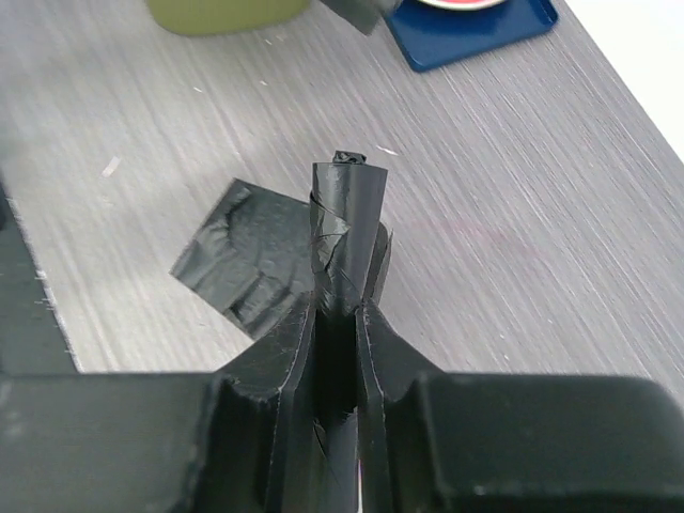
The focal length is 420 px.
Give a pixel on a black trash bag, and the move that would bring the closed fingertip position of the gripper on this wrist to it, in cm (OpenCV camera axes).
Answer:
(344, 203), offset (0.3, -3.3, -3.1)

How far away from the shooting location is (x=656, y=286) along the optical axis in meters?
0.464

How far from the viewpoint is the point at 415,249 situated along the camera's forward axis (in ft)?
1.461

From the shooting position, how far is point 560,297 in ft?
1.474

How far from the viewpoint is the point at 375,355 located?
9.0 cm

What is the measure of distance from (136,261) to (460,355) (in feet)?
1.108

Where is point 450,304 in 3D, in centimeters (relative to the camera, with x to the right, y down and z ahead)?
(11.1, 5.0, 43.5)

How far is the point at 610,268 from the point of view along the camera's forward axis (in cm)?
46.3

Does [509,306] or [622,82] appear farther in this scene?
[622,82]

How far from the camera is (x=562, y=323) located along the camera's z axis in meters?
0.442

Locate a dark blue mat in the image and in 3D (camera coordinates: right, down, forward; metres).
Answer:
(470, 32), at (0.158, -0.277, 0.515)

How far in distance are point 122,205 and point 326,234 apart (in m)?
0.379

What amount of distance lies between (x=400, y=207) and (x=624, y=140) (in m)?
0.301

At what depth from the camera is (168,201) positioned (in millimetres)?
431

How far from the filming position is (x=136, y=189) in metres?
0.430

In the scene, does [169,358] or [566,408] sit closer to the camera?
[566,408]

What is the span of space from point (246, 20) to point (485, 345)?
17.46 inches

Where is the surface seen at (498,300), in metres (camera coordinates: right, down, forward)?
(0.164, 0.047, 0.441)

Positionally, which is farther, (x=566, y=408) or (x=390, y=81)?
(x=390, y=81)
